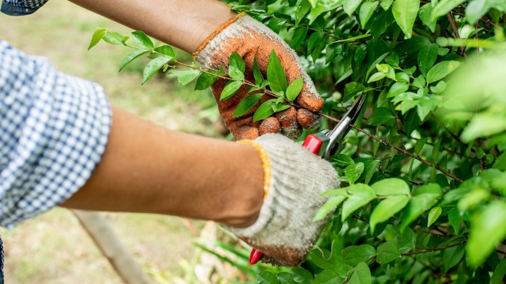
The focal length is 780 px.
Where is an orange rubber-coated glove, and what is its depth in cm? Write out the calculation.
Pixel: (247, 49)
Edge pixels: (220, 26), (300, 134)
Apparent span = √((300 − 220)² + (134 − 26)²) = 134 px
Real span ≈ 14.1 cm
Distance from the camera = focal length × real span / apparent span = 780 × 14.1 / 134 = 82.1 cm
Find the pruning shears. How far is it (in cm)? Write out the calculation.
Pixel: (324, 146)
Edge pixels: (249, 262), (360, 95)
Apparent span = √((360 − 249)² + (262 − 95)²) = 201 px
Real span ≈ 20.4 cm
Distance from the camera = focal length × real span / apparent span = 780 × 20.4 / 201 = 79.2 cm
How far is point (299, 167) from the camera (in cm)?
70.6
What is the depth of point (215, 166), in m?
0.662
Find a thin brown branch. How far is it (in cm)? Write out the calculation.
Pixel: (399, 149)
Edge pixels: (318, 112), (462, 181)
Apparent span = √((462 − 318)² + (181 − 112)²) = 160 px
Real span ≈ 16.0 cm
Distance from the camera = focal length × real span / apparent span = 780 × 16.0 / 160 = 78.0 cm
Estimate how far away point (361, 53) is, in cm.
82.7
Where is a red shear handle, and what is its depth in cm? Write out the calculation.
Pixel: (310, 147)
Edge pixels: (250, 264), (316, 136)
Apparent span = √((316 − 250)² + (264 − 136)²) = 144 px
Real span ≈ 14.1 cm
Distance from the camera = focal length × real span / apparent span = 780 × 14.1 / 144 = 76.4 cm
